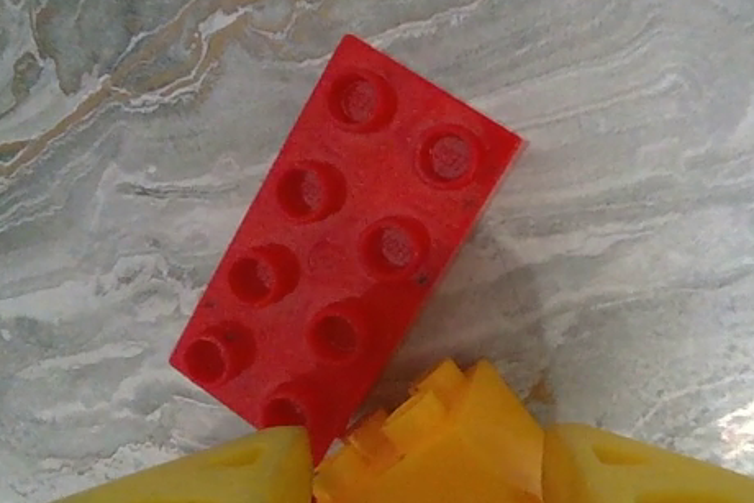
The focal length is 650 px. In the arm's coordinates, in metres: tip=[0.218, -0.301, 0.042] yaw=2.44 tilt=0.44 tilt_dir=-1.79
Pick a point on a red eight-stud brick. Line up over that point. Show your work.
Red eight-stud brick: at (349, 243)
Where the gripper would land: (427, 452)
Error right in the picture ~ -0.013 m
Error up in the picture ~ 0.031 m
Picture right, in the arm's axes = (cos(yaw), sin(yaw)) = (cos(2.44), sin(2.44)) = (-0.764, 0.645)
Picture up, in the arm's axes = (-sin(yaw), cos(yaw)) = (-0.645, -0.764)
Move = error right * picture right + error up * picture up = -0.013 * (-0.764, 0.645) + 0.031 * (-0.645, -0.764) = (-0.010, -0.032) m
Target = tip + move = (0.218, -0.301) + (-0.010, -0.032) = (0.208, -0.333) m
Distance to move = sqrt((-0.010)**2 + (-0.032)**2) = 0.034 m
Lined up to begin with (within 0.02 m)? 0.034 >= 0.02, so no
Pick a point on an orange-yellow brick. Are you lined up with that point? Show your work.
Orange-yellow brick: at (436, 497)
Where the gripper would land: (427, 452)
Error right in the picture ~ 0.001 m
Error up in the picture ~ -0.007 m
Picture right, in the arm's axes = (cos(yaw), sin(yaw)) = (cos(2.44), sin(2.44)) = (-0.764, 0.645)
Picture up, in the arm's axes = (-sin(yaw), cos(yaw)) = (-0.645, -0.764)
Move = error right * picture right + error up * picture up = 0.001 * (-0.764, 0.645) + (-0.007) * (-0.645, -0.764) = (0.004, 0.006) m
Target = tip + move = (0.218, -0.301) + (0.004, 0.006) = (0.222, -0.295) m
Distance to move = sqrt(0.004**2 + 0.006**2) = 0.007 m
Lined up (within 0.02 m)? 0.007 < 0.02, so yes
